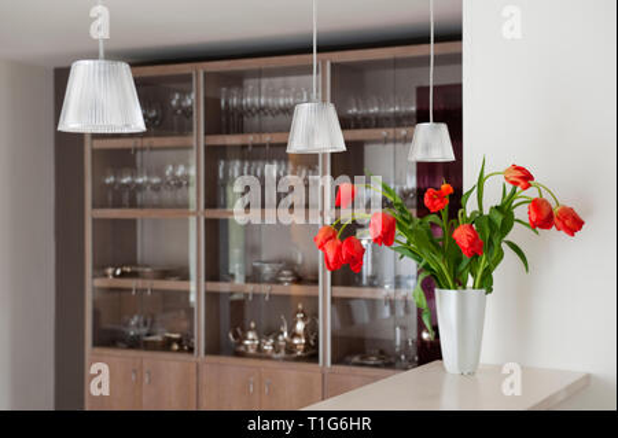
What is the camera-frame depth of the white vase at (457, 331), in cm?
217.4
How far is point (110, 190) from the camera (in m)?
4.93
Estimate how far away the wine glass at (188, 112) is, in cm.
467.6
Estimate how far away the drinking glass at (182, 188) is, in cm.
471.9
